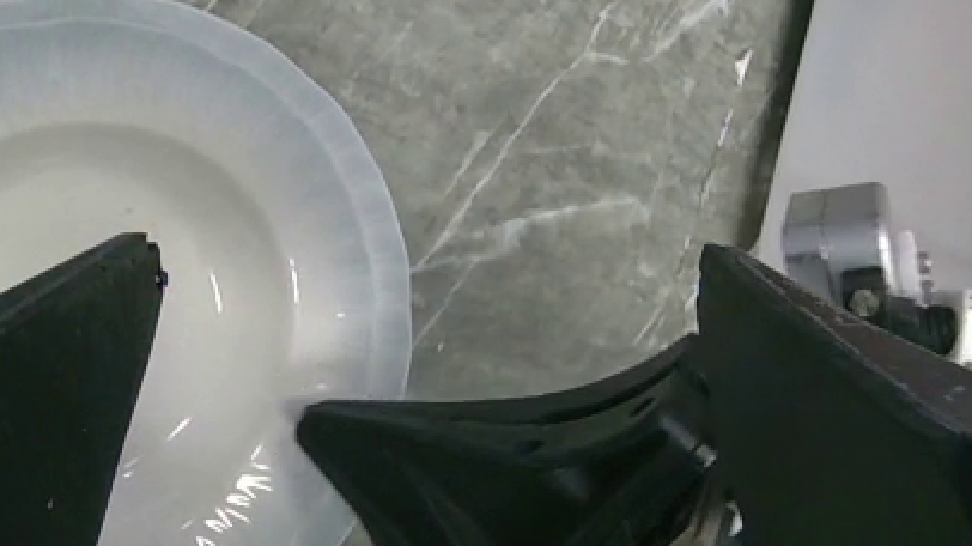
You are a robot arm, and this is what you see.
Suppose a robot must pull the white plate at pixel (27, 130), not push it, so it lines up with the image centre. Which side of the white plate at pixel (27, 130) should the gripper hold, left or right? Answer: Right.
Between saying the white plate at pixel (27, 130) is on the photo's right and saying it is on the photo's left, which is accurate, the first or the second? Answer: The second.
